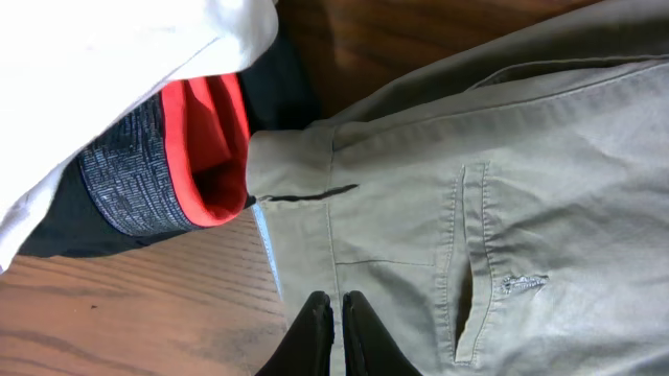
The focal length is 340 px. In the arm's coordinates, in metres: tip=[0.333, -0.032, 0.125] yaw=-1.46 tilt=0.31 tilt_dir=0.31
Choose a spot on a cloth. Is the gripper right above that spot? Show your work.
Cloth: at (486, 173)
Going straight down, the gripper lands at: (348, 208)
Gap right in the image ~ 0.087 m
Gap up in the image ~ 0.025 m
Image right, in the arm's axes = (cos(yaw), sin(yaw)) = (cos(-1.46), sin(-1.46)) = (0.111, -0.994)
Image up, in the arm's axes = (-sin(yaw), cos(yaw)) = (0.994, 0.111)
Move = gap right * image right + gap up * image up = 0.087 * (0.111, -0.994) + 0.025 * (0.994, 0.111) = (0.035, -0.084) m
Target = tip + move = (0.333, -0.032) + (0.035, -0.084) = (0.368, -0.116) m
Distance to move = sqrt(0.035**2 + (-0.084)**2) = 0.091 m
Lined up (within 0.02 m)? 0.091 >= 0.02, so no
